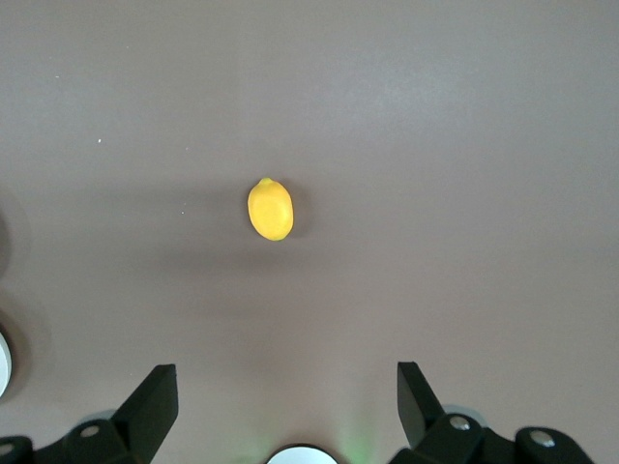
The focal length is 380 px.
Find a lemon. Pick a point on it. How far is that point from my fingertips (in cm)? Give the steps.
Where the fingertips would meet: at (287, 369), depth ≈ 16.4 cm
Lemon: at (271, 208), depth ≈ 51.1 cm
Ahead = object depth - fingertip depth = 51.1 - 16.4 = 34.7 cm
Right of the fingertips ≈ -4.5 cm
Down from the fingertips ≈ -9.4 cm
Total distance = sqrt(ahead^2 + right^2 + down^2) = sqrt(34.7^2 + (-4.5)^2 + (-9.4)^2) = 36.2 cm
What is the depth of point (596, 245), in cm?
55.8
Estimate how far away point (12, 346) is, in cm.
65.3
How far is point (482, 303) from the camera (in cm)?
59.1
